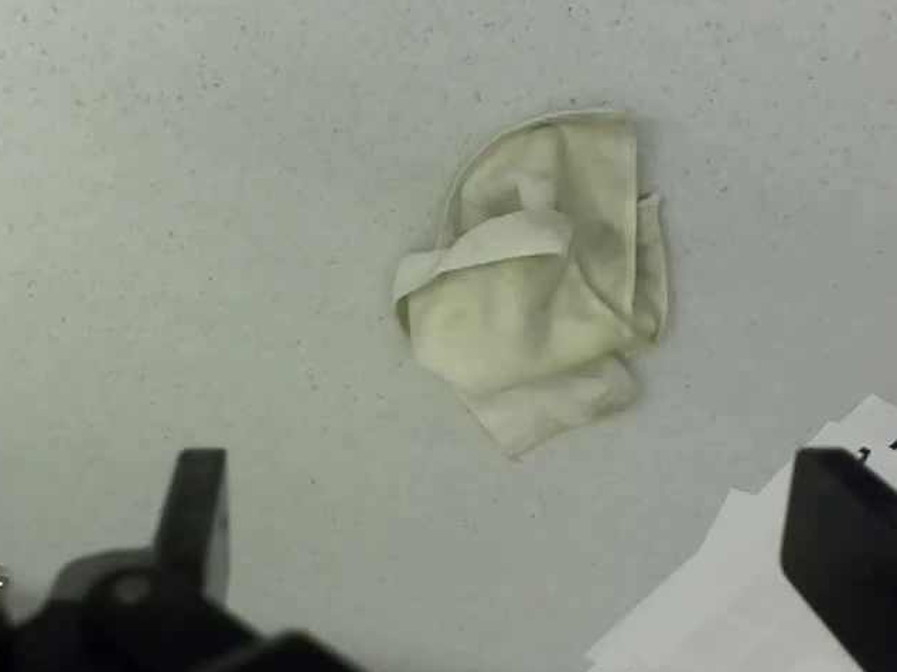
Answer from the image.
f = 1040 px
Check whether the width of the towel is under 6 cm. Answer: no
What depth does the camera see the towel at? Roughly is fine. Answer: 54 cm
